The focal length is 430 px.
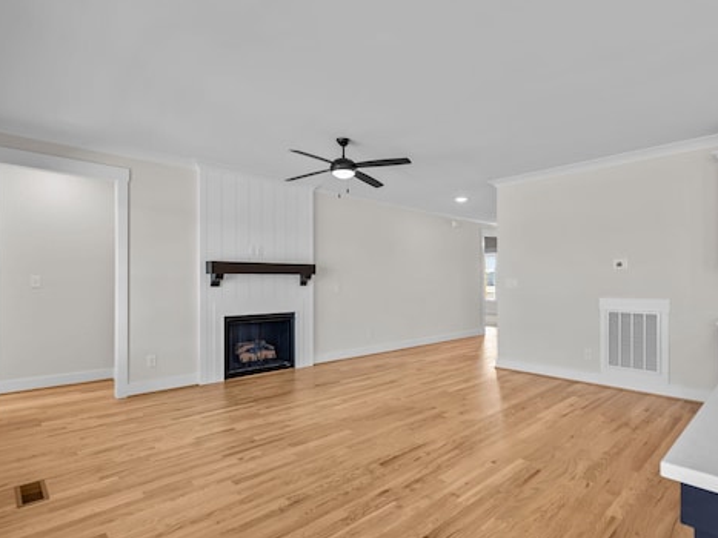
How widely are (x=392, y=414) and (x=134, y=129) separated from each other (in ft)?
11.2

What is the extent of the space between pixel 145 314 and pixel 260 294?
4.24 ft

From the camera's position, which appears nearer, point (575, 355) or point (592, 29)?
point (592, 29)

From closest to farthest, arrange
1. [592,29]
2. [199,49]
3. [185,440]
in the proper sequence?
[592,29] < [199,49] < [185,440]

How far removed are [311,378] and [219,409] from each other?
1339mm

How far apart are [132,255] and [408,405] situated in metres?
3.21

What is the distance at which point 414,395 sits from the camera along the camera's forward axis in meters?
4.27

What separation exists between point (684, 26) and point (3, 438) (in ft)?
17.3

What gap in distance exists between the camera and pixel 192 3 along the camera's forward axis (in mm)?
2250

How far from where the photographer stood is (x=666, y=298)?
13.1ft

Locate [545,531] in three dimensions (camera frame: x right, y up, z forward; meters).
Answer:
(0.88, -1.24, 1.91)

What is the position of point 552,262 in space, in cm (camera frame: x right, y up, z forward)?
(235, 8, 496)

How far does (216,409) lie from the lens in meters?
4.05

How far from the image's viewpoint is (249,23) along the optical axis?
2380mm

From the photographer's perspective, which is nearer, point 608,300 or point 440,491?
point 440,491

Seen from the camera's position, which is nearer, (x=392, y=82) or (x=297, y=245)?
(x=392, y=82)

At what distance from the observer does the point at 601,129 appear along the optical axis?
12.0 ft

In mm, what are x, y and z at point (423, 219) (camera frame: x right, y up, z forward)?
(1212, 902, 7773)

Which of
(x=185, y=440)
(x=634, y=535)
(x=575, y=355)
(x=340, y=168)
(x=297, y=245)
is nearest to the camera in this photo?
(x=634, y=535)

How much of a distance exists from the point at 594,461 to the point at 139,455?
303 centimetres

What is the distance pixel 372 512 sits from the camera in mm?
2158

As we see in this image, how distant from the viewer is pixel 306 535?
200cm

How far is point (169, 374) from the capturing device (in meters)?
4.89
